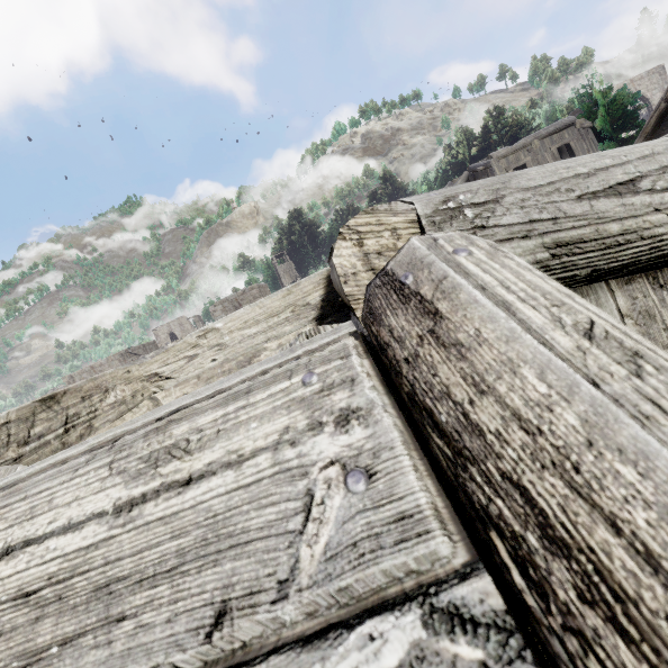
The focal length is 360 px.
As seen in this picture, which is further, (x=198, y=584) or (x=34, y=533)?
(x=34, y=533)

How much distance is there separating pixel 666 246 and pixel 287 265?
240 ft

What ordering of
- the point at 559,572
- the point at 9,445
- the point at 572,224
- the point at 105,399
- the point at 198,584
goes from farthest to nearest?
the point at 105,399 > the point at 9,445 > the point at 572,224 > the point at 198,584 > the point at 559,572

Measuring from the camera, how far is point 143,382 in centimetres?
347

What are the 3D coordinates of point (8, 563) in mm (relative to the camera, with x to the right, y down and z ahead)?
(-704, 497, 795)

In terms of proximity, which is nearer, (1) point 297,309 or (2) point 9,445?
(2) point 9,445

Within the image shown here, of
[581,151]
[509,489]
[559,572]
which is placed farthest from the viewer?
[581,151]

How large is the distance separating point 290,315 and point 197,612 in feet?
9.59

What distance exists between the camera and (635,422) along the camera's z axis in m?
0.42

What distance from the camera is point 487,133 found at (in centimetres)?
6452

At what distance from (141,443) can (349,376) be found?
0.56m

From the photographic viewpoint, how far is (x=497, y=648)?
1.37 feet

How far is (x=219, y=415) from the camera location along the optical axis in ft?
2.92

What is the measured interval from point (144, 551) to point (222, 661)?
27 cm

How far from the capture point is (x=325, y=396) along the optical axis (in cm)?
80

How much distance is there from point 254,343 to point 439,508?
10.1ft

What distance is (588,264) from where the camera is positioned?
3.53 feet

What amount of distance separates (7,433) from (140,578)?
2.09 meters

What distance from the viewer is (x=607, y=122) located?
66.8ft

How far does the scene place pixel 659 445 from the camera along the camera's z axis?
392 mm

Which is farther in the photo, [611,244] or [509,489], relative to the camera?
[611,244]

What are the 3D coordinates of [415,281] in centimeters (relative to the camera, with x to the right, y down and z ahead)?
(18, -11, 78)

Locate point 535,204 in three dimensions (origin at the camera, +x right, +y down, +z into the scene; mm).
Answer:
(596, -384, 1048)
